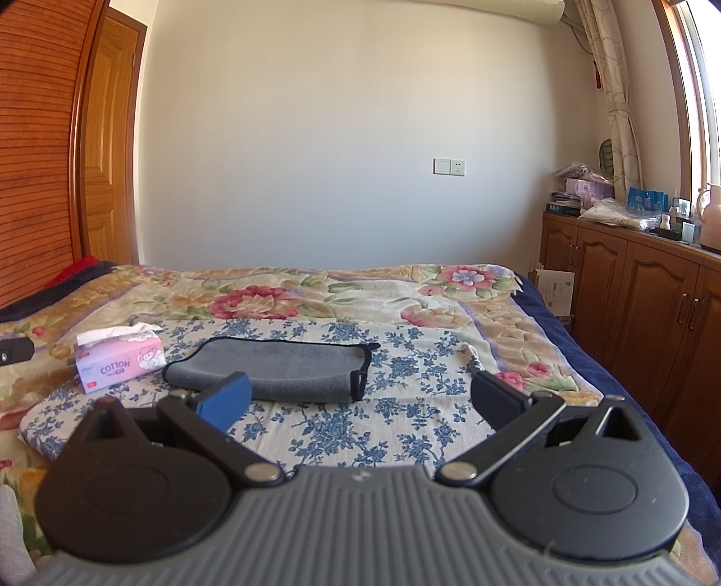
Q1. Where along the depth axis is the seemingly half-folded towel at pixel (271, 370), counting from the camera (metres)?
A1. 0.488 metres

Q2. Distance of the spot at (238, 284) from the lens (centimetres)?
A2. 99.2 centimetres

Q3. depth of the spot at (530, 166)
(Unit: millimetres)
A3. 1640 millimetres

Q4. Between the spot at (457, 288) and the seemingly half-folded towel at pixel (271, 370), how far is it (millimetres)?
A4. 662 millimetres

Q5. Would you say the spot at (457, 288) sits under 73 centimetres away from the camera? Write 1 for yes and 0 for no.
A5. 0

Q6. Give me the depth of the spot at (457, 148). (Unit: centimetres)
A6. 164.8 centimetres

